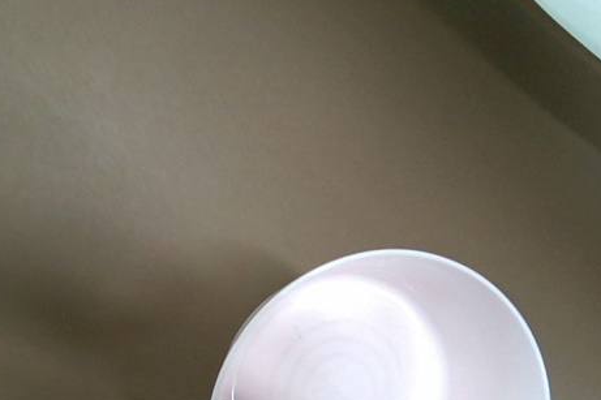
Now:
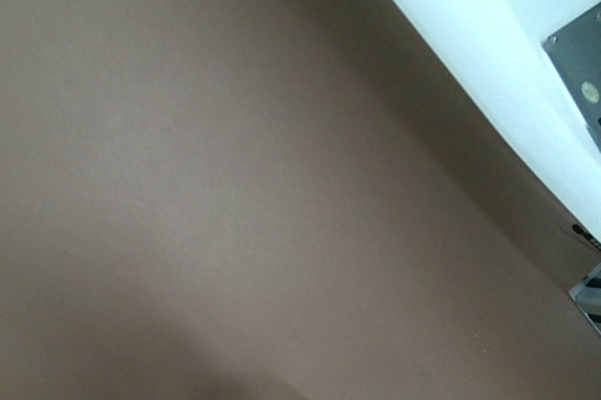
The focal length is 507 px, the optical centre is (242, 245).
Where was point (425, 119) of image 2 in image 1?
[457, 6]
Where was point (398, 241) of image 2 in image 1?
[453, 155]
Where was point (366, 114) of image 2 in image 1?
[393, 12]
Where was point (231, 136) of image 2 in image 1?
[247, 71]
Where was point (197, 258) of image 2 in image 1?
[241, 227]
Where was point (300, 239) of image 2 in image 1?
[350, 177]
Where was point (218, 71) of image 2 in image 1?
out of view
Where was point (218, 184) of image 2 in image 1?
[245, 133]
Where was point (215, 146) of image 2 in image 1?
[231, 88]
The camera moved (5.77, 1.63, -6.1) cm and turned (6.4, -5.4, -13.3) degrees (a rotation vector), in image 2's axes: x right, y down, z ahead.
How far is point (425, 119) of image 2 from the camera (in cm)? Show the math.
Same point in image 1: (457, 6)
Lens distortion: small
Without the rotation = (457, 6) rotated by (-6.4, 5.4, 13.3) degrees = (550, 122)
Parallax in x = 550 − 425 = 125 px
Pixels from centre = 550 − 242 = 308 px
Depth = (focal length × move right − pixels from centre × move ahead) / parallax = (507 × 5.77 − 308 × (-6.1)) / 125 = (2925.39 − (-1878.8)) / 125 = 4804.19 / 125 = 38.4 cm
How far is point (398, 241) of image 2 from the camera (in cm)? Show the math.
Same point in image 1: (453, 155)
Lens distortion: small
Without the rotation = (453, 155) rotated by (-6.4, 5.4, 13.3) degrees = (518, 268)
Parallax in x = 518 − 398 = 120 px
Pixels from centre = 518 − 242 = 276 px
Depth = (focal length × move right − pixels from centre × move ahead) / parallax = (507 × 5.77 − 276 × (-6.1)) / 120 = (2925.39 − (-1683.6)) / 120 = 4608.99 / 120 = 38.4 cm
